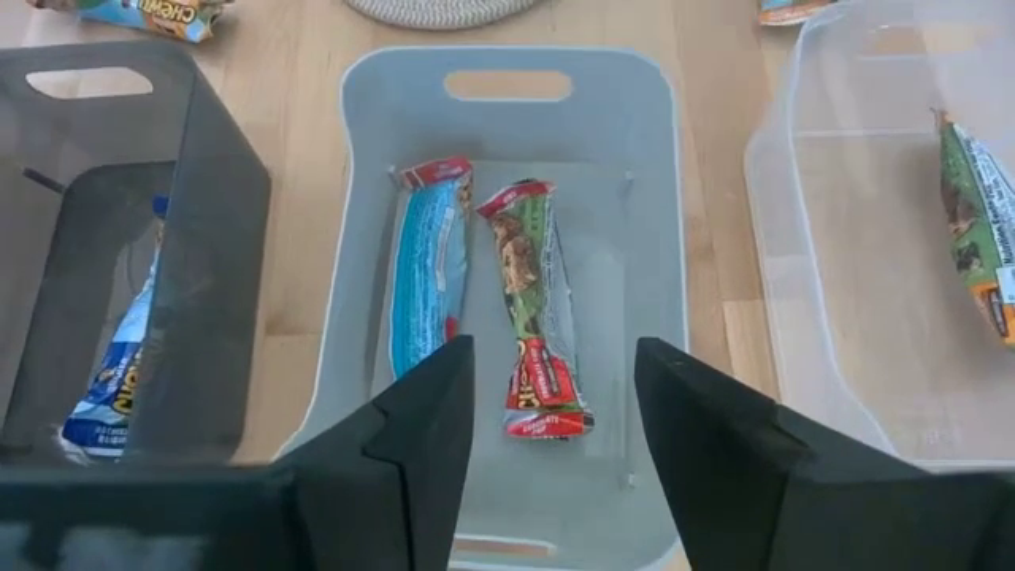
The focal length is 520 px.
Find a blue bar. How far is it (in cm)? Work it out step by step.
Pixel: (430, 270)
Edge pixels: (394, 266), (467, 271)
Size in pixels = sqrt((467 - 394)^2 + (271 - 266)^2) = 73 px
Actual size: about 3.5 cm
Depth = focal length * actual size / size in pixels = 520 * 3.5 / 73 = 24.9 cm
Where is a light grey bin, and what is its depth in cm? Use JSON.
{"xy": [516, 95], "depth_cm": 26.6}
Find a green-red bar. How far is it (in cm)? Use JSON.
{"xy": [532, 310], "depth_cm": 22.8}
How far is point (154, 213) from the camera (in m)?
0.288
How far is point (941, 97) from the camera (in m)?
0.290
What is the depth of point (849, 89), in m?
0.294
